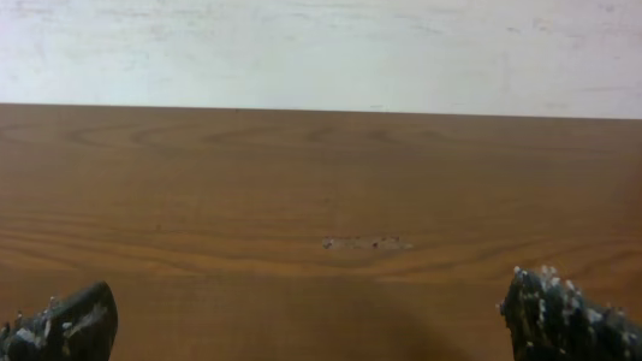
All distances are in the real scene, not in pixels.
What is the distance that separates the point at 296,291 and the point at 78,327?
238 millimetres

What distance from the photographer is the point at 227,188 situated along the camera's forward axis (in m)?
0.420

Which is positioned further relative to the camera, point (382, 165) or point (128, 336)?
point (382, 165)

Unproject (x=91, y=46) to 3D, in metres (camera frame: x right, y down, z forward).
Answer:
(-0.335, -0.196, 0.546)

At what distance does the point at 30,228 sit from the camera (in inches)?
13.78

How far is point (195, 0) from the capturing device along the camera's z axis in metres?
0.519

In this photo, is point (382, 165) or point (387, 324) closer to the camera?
point (387, 324)

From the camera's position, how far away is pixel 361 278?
32.0cm

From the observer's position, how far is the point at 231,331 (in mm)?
273

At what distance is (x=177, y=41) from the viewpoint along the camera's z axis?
54.5 centimetres

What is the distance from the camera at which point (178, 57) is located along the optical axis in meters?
0.557

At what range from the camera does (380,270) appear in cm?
32.9

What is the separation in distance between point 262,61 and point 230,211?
269mm

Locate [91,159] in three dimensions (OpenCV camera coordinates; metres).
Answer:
(-0.280, -0.026, 0.458)

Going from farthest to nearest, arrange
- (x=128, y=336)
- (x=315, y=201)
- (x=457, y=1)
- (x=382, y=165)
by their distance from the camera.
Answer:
(x=457, y=1)
(x=382, y=165)
(x=315, y=201)
(x=128, y=336)

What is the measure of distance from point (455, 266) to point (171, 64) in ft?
1.548

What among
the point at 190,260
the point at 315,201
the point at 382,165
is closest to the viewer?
the point at 190,260

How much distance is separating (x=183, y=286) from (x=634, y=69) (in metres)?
0.677

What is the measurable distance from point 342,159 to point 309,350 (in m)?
0.263

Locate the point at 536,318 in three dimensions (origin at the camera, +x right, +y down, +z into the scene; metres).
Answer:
(0.046, 0.030, 0.086)

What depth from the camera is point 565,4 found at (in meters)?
0.537

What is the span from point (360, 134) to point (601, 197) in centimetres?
28.5

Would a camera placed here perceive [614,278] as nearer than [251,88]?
Yes
